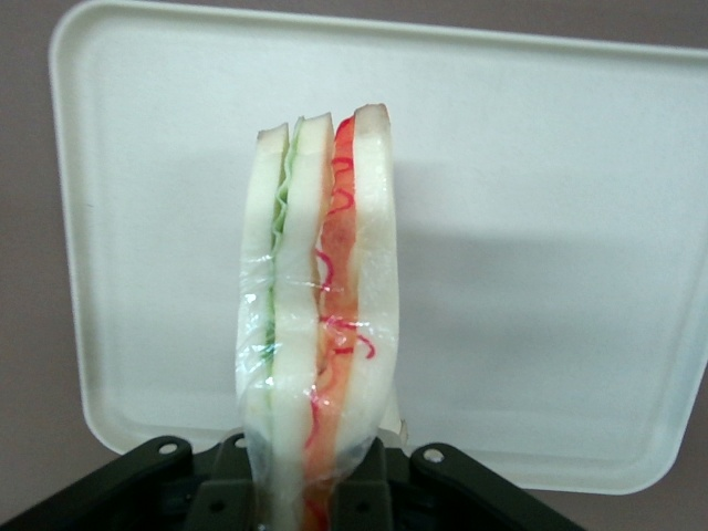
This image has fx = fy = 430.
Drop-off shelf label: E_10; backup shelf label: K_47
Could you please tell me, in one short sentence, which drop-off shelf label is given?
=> The drop-off shelf label is E_10.
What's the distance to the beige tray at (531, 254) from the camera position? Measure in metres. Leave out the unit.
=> 0.250
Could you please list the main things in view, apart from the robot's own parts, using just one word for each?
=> Sandwich, tray
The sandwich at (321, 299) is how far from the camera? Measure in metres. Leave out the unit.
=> 0.109
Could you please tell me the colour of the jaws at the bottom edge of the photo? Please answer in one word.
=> Black
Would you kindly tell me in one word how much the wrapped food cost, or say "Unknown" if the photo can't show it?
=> Unknown
